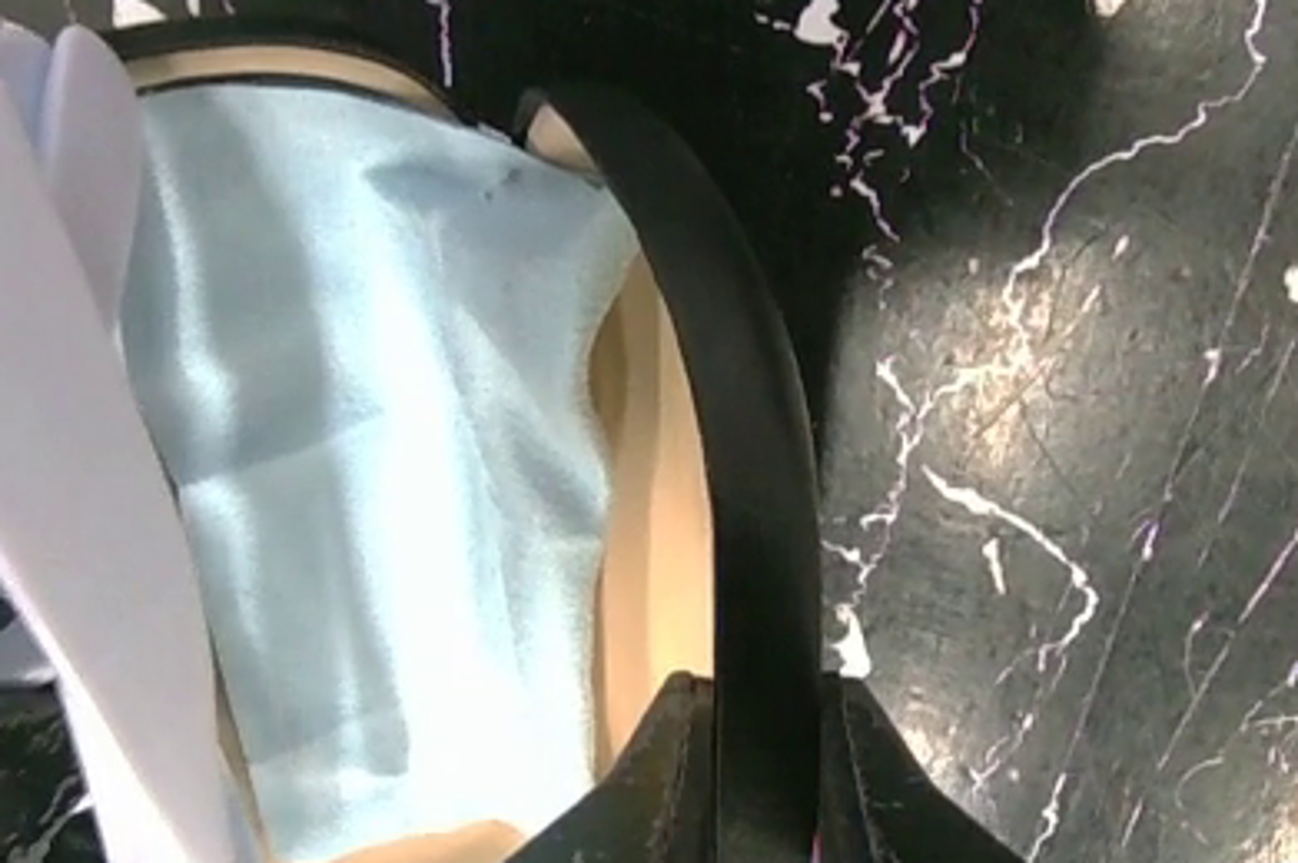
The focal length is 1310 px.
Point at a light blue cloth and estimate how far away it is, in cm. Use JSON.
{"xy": [366, 300], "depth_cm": 15.2}
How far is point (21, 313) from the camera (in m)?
0.105
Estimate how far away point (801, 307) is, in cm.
19.3
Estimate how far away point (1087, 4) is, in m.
0.165
